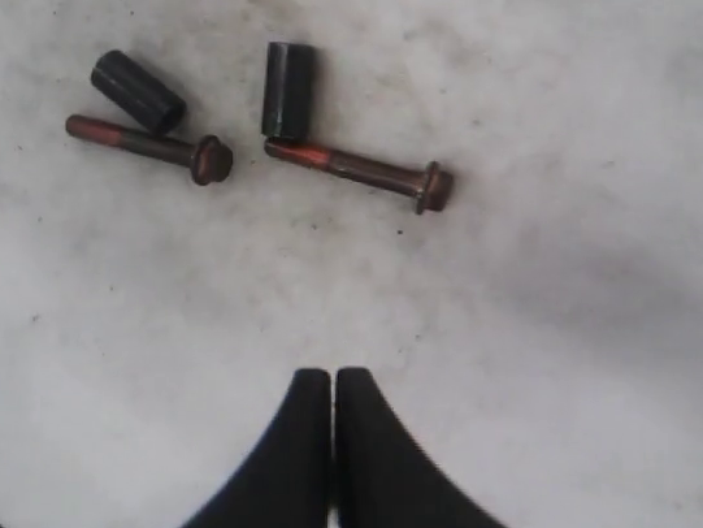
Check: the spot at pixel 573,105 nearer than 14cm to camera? no
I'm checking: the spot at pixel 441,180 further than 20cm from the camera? yes
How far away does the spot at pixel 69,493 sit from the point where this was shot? 33.8cm
